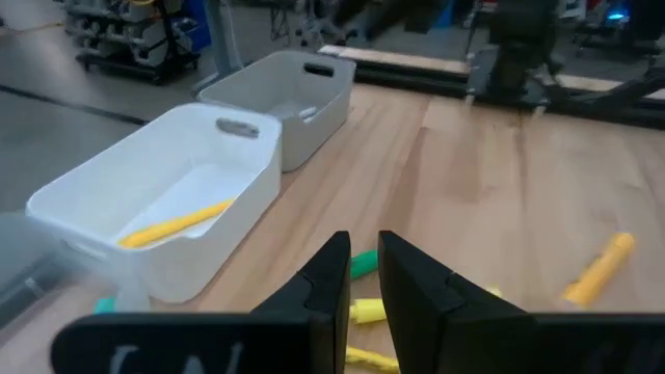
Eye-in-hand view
- distance from camera to the green marker located at (366, 261): 11.7 inches
- est. distance the yellow marker located at (160, 230) to the white bin located at (181, 166): 3.8 inches
- the white bin located at (181, 166) width, estimated: 6.0 inches
- the white bin located at (181, 166) depth from viewpoint: 15.6 inches
- the yellow marker located at (160, 230)/the yellow highlighter located at (358, 356) farther from lens: The yellow marker
